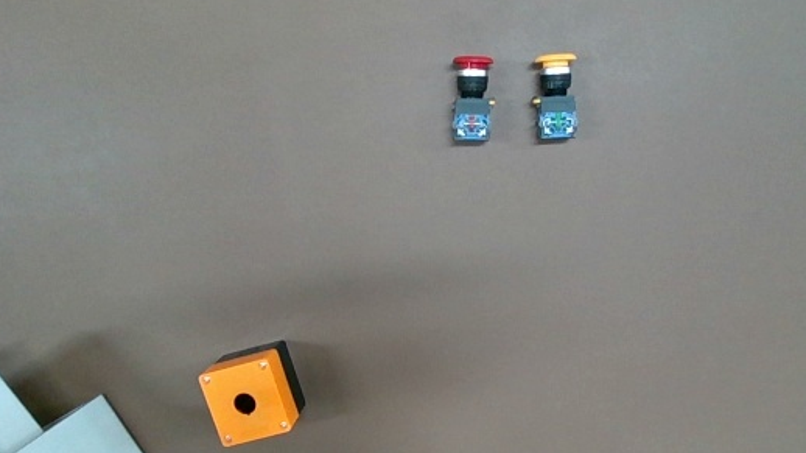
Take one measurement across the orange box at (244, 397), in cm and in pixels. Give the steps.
Real size ≈ 8.9 cm
Edges: (210, 409), (298, 379)
Size in the image = sqrt((298 - 210)^2 + (409 - 379)^2) = 93 px
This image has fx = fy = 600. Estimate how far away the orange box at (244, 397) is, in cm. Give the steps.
Distance = focal length * real size / size in the image = 600 * 8.9 / 93 = 57.4 cm
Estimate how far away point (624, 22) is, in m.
0.571
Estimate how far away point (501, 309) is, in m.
0.627
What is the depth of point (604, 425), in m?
0.651
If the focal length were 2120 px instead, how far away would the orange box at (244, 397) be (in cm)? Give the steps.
Distance = focal length * real size / size in the image = 2120 * 8.9 / 93 = 202.9 cm
